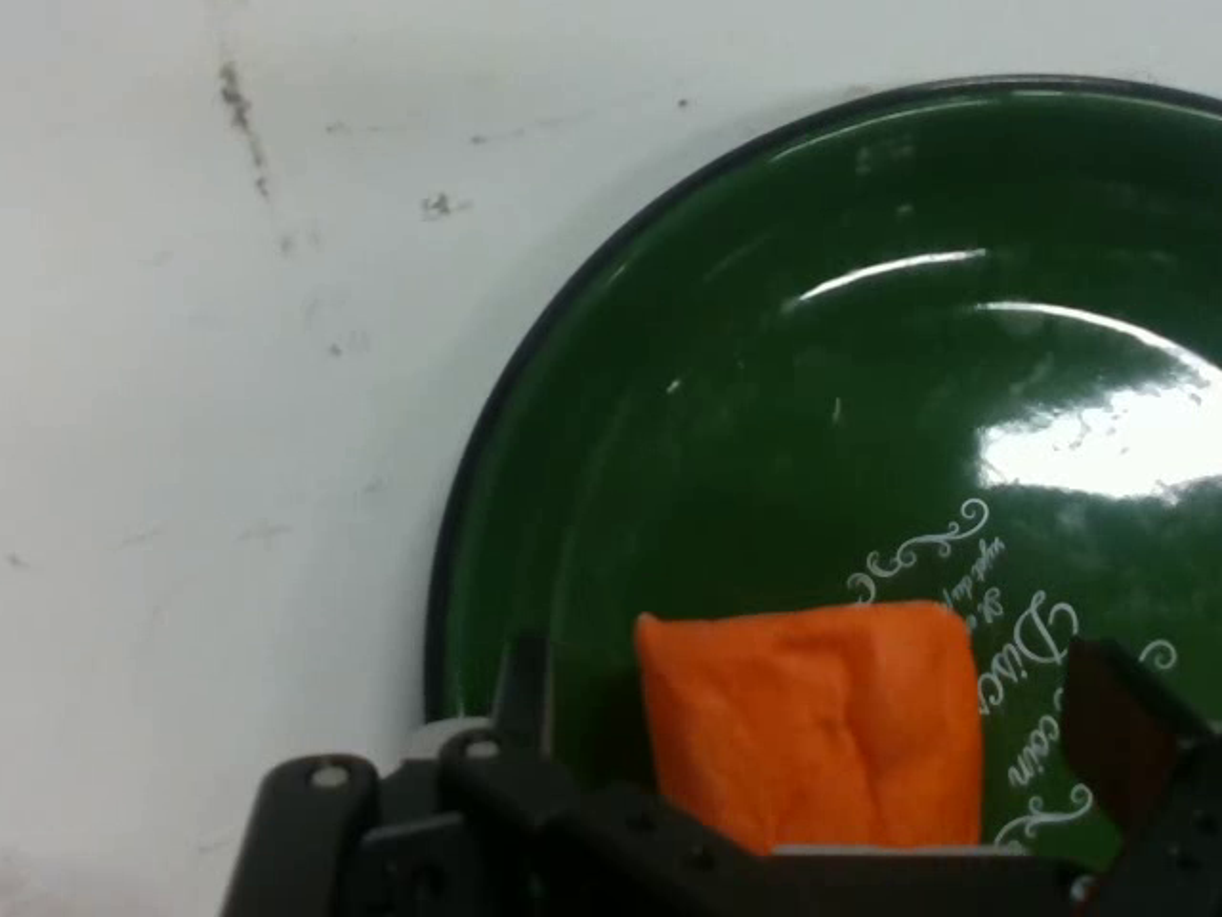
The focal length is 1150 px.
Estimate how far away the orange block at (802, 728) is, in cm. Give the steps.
True size ≈ 5.5 cm
Endpoints: (651, 735), (980, 721)
Apparent size = √((980 − 651)² + (735 − 721)²) = 329 px
Distance from the camera = focal length × true size ÷ apparent size = 1150 × 5.5 ÷ 329 = 19.2 cm
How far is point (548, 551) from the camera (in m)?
0.234
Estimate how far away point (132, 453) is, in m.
0.263
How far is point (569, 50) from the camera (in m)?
0.278
